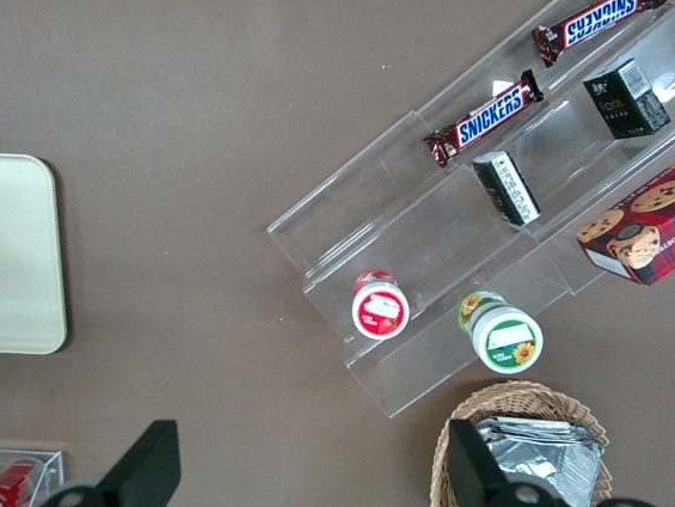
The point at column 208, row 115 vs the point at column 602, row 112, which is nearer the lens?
The point at column 602, row 112
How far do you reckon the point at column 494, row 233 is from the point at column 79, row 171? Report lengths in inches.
20.5 inches
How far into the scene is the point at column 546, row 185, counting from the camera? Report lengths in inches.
22.9 inches
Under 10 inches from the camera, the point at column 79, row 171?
No
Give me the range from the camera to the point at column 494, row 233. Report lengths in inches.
23.5 inches
